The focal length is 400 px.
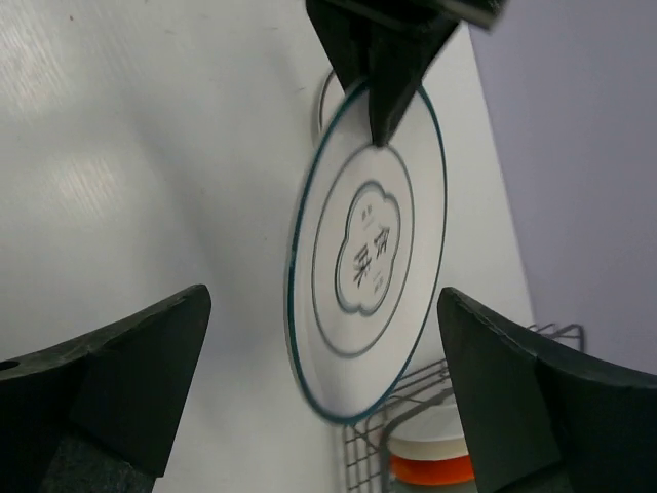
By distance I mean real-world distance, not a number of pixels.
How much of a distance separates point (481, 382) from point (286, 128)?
1.189ft

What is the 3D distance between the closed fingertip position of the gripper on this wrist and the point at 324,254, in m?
0.040

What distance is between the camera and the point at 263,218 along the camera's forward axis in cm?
41.0

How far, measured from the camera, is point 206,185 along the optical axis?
14.77 inches

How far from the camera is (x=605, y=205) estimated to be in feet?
1.819

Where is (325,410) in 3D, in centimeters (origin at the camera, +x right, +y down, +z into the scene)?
(-0.6, 8.1, 19.4)

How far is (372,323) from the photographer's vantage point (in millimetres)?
239

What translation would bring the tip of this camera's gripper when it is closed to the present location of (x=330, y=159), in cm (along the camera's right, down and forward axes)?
(0.3, -5.5, 2.4)

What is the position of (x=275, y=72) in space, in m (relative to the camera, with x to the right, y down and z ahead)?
(-0.063, -0.174, 0.409)

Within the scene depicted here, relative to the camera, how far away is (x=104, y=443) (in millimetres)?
85

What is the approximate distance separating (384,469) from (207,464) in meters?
0.238

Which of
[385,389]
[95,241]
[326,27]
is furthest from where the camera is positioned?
[95,241]

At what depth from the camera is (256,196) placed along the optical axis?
404mm

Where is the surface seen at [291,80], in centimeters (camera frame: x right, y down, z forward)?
(-4.9, -17.0, 41.9)

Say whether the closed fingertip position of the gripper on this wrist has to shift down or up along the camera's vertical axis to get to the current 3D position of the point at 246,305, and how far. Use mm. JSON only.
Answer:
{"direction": "down", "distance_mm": 43}

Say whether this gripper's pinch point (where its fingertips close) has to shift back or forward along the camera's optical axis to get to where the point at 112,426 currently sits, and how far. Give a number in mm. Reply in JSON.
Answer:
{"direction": "back", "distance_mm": 61}

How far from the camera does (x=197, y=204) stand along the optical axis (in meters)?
0.371

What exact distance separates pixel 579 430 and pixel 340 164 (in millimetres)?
141

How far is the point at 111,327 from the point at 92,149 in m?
0.279

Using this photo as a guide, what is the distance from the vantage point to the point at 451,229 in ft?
1.886

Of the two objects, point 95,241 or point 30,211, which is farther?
point 95,241

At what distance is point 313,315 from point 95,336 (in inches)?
4.00

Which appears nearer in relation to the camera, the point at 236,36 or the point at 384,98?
the point at 384,98

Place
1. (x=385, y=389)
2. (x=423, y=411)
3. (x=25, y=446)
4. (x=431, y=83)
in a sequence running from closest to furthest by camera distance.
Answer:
(x=25, y=446), (x=385, y=389), (x=423, y=411), (x=431, y=83)

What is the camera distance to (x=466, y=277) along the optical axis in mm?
601

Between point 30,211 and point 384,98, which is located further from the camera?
point 30,211

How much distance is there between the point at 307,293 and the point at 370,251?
6.2cm
